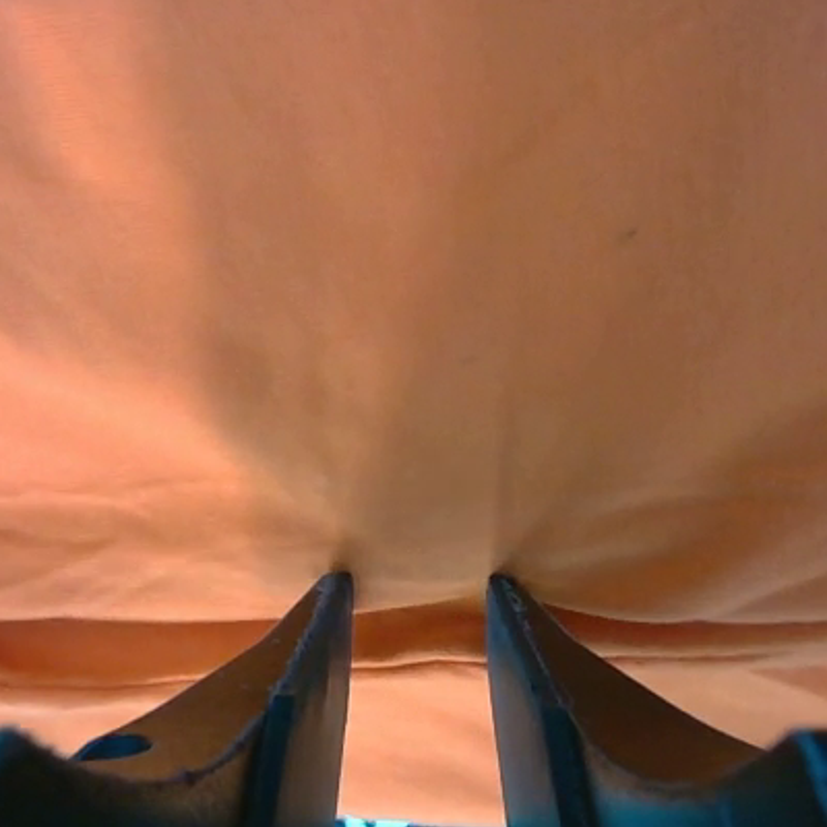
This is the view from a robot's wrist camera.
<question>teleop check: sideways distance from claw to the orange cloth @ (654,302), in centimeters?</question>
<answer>right by 3.3 cm</answer>
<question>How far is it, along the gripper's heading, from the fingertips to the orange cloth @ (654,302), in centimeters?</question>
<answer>approximately 1.0 cm</answer>
